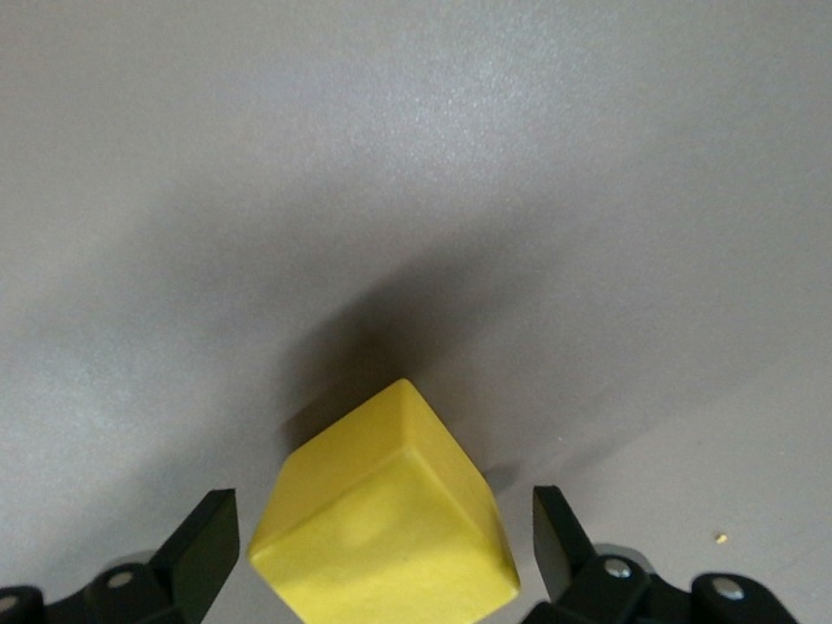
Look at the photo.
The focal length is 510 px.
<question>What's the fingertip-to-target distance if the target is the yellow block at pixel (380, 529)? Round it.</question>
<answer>5 cm.</answer>
